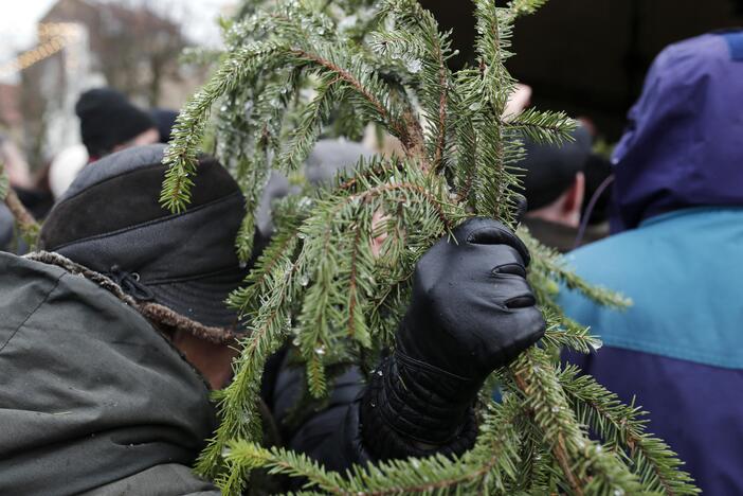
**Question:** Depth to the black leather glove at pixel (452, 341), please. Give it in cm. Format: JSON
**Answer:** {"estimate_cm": 61.1}

